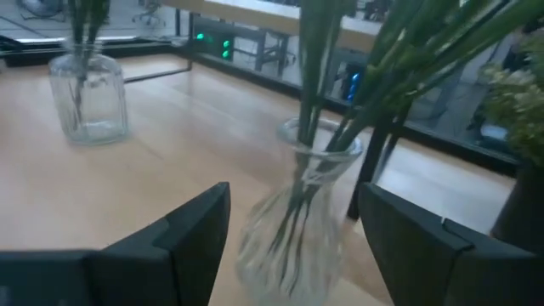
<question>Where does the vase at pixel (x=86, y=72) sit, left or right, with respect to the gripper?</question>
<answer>Should be left.</answer>
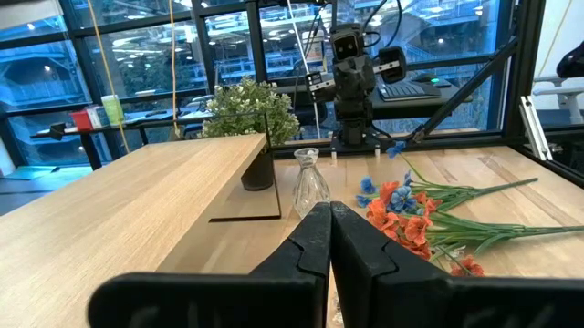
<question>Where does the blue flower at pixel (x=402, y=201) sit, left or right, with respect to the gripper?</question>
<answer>Should be right.</answer>
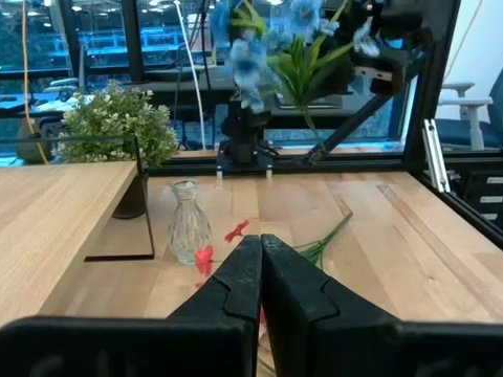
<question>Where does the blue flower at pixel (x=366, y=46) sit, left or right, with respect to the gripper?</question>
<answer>Should be right.</answer>
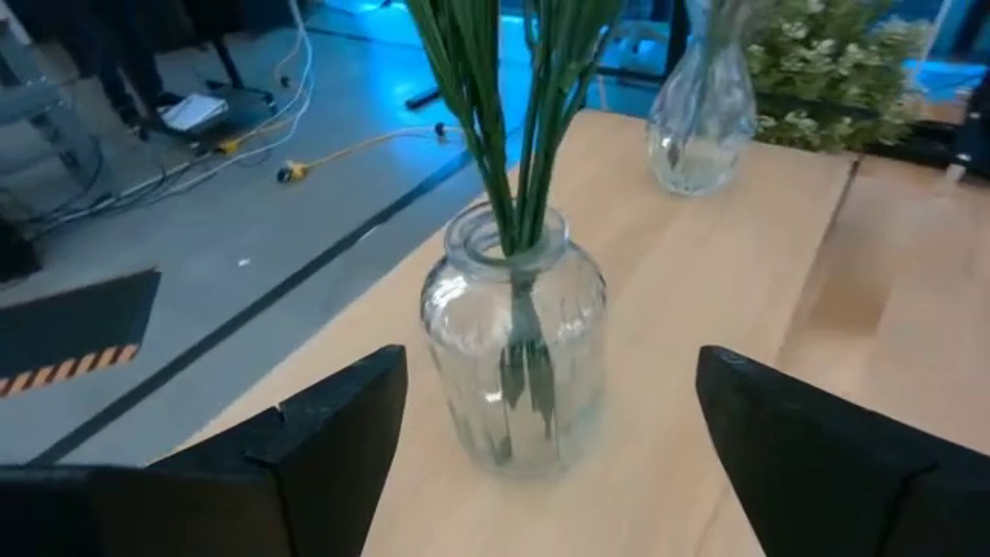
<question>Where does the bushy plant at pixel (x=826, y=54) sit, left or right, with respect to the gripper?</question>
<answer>Should be right.</answer>
